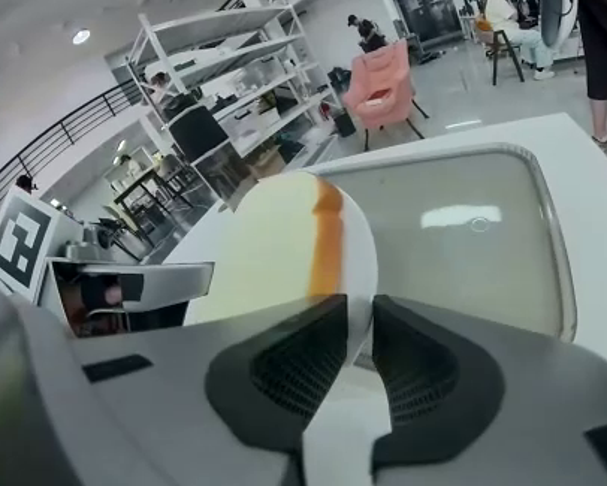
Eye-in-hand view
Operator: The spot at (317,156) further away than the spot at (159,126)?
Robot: No.
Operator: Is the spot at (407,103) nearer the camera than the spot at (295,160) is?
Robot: Yes.
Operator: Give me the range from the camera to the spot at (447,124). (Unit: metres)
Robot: About 1.58 m.
